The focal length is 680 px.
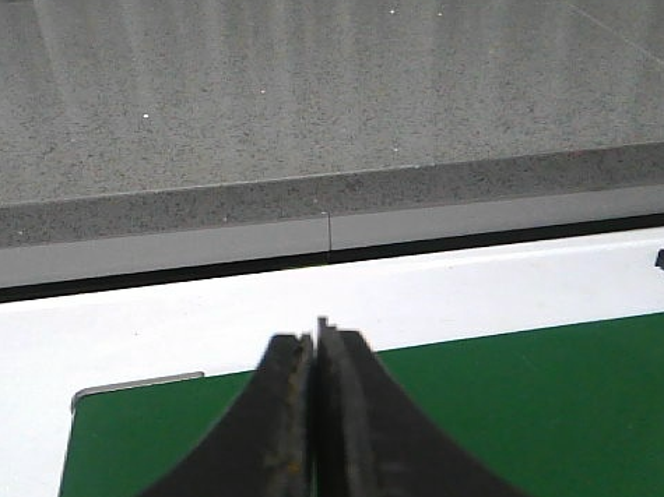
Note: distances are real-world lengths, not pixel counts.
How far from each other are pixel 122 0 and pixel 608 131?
0.739 m

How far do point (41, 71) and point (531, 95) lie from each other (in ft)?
1.804

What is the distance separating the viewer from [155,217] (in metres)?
0.570

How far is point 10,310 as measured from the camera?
589 millimetres

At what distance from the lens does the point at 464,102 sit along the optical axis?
67.7 centimetres

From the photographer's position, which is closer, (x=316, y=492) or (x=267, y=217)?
(x=316, y=492)

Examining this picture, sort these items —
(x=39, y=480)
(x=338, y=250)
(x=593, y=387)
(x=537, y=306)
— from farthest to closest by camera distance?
(x=338, y=250) > (x=537, y=306) > (x=39, y=480) > (x=593, y=387)

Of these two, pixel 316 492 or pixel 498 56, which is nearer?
pixel 316 492

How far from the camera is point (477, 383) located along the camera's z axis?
413 mm

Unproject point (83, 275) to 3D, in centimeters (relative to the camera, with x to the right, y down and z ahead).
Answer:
(-22.1, 2.4, 60.5)

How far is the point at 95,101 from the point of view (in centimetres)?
70.9

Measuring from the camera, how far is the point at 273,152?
603mm

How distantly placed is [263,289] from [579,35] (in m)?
0.506

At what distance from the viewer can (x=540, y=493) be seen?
353 millimetres

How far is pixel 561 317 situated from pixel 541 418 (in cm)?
18.9

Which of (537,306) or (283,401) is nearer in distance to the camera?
(283,401)

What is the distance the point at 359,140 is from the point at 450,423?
0.993 ft

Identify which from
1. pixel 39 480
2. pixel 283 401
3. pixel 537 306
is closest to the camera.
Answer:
pixel 283 401

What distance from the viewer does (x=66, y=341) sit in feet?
1.824

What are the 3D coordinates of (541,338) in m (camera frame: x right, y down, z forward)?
(0.132, 0.057, 0.441)

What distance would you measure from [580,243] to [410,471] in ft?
2.003

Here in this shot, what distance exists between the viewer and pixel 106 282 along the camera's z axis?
0.613m

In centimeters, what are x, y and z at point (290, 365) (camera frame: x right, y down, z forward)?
(-0.7, 1.8, 10.7)
